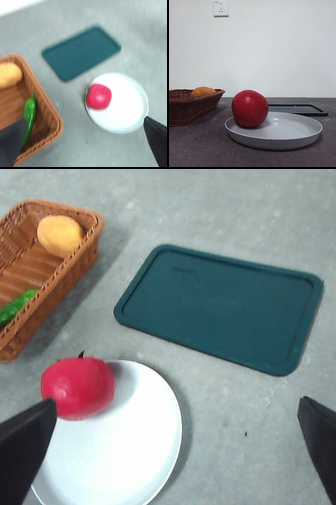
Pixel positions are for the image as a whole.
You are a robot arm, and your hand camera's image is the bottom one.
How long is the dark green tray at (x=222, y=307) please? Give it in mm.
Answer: A ruler laid along the dark green tray at (x=222, y=307) would read about 268 millimeters.
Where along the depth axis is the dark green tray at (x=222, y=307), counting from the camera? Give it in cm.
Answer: The dark green tray at (x=222, y=307) sits 45.6 centimeters from the camera.
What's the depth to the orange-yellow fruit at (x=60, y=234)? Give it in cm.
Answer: Along the camera's viewing axis, the orange-yellow fruit at (x=60, y=234) is 50.6 centimeters out.
